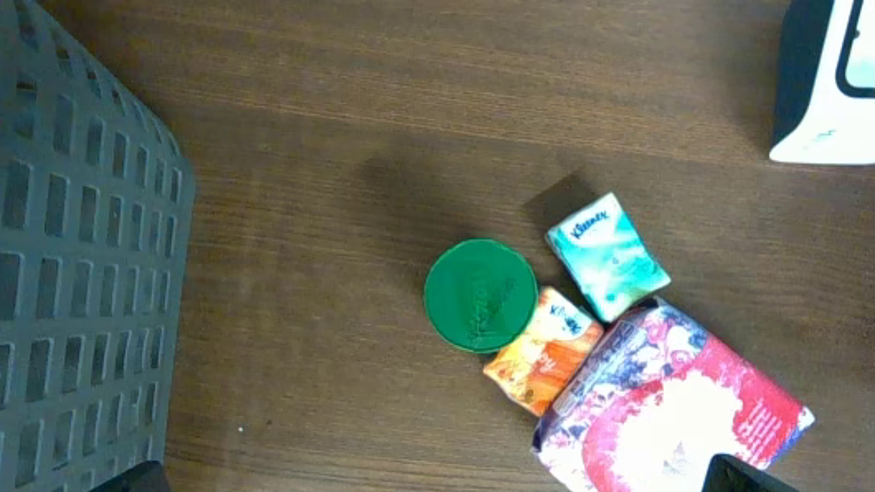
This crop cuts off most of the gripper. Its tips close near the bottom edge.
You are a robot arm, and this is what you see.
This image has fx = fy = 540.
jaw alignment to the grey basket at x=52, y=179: Left: 17.5 cm / up: 1.5 cm.
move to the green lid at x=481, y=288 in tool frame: Right: 2.3 cm / down: 5.9 cm / forward: 21.0 cm.
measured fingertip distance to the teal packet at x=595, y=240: 29.5 cm.
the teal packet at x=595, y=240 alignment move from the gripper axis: Right: 10.3 cm / down: 5.1 cm.
